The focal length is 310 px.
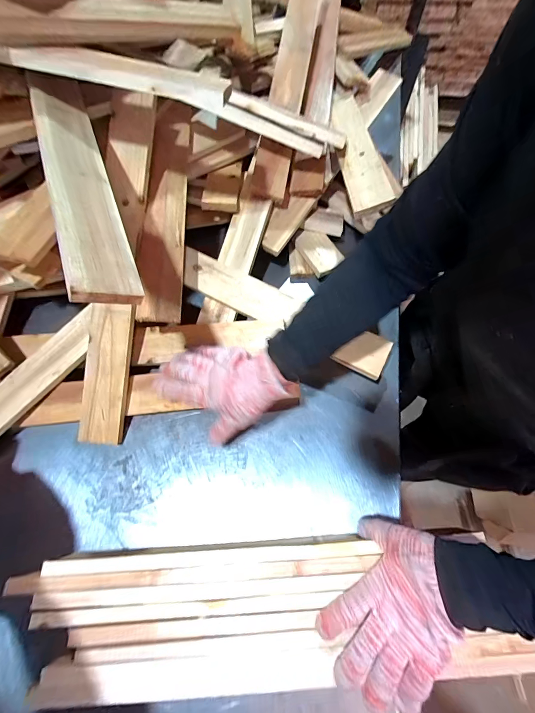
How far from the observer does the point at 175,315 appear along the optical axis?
0.435 metres

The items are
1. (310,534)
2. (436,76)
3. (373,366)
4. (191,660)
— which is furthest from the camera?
(436,76)

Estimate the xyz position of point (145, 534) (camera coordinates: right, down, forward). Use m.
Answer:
(-0.160, 0.234, 0.407)

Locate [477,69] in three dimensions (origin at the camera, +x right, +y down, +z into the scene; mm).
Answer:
(1176, -1605, 1735)

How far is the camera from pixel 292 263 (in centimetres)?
58.2

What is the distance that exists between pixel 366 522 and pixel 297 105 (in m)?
0.689

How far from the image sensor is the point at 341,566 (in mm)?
339

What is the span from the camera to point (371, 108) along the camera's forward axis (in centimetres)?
64.1

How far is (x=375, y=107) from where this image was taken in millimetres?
639

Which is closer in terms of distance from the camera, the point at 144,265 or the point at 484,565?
the point at 484,565

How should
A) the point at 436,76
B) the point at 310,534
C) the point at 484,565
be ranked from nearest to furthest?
1. the point at 484,565
2. the point at 310,534
3. the point at 436,76

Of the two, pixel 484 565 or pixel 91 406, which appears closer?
pixel 484 565

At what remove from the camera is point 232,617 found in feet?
1.063

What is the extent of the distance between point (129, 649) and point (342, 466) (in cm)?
31.4

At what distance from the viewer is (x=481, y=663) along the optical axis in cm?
30.1

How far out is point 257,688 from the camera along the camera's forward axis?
29.9 centimetres

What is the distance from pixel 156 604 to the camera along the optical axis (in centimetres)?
33.1

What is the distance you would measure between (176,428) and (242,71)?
2.572 ft

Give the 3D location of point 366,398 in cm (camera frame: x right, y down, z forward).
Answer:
(15.1, 6.3, 47.2)

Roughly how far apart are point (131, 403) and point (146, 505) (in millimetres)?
144

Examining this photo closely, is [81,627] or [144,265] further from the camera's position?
[144,265]

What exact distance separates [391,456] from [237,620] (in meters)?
0.276

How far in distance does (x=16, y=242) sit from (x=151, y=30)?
0.336m
